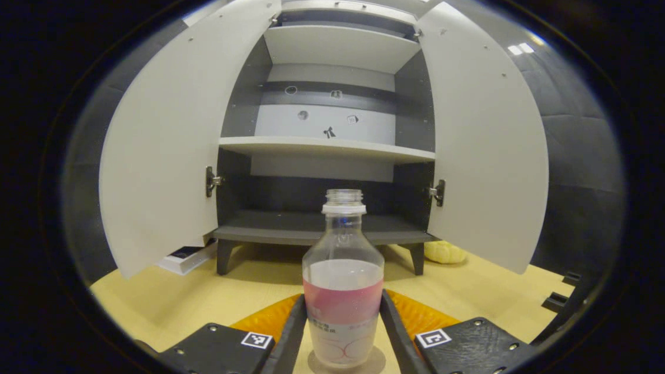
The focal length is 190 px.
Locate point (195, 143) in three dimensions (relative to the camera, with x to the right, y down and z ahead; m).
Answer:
(-0.233, -0.089, 0.251)

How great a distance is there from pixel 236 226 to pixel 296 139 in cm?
25.2

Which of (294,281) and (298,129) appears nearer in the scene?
(294,281)

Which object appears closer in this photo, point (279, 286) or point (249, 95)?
point (279, 286)

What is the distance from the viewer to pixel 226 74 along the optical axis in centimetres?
28.2

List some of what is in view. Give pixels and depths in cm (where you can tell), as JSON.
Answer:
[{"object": "coaster", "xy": [374, 366]}, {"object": "cabinet", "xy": [324, 220]}, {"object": "bottle", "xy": [343, 290], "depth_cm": 9.8}]

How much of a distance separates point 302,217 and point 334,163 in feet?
0.726

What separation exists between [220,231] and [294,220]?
7.55 inches

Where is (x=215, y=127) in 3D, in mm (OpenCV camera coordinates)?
(-235, -139, 309)

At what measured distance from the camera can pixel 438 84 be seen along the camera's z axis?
0.345 m

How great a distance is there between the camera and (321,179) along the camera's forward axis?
1.942ft

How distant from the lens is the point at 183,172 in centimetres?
22.6

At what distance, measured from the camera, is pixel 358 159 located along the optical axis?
21.55 inches

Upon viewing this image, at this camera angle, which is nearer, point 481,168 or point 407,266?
point 481,168

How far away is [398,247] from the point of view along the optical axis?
55.5 centimetres

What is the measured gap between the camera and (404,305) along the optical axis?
0.097 meters

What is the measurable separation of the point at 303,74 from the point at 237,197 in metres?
0.558

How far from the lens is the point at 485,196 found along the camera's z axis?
0.230 meters
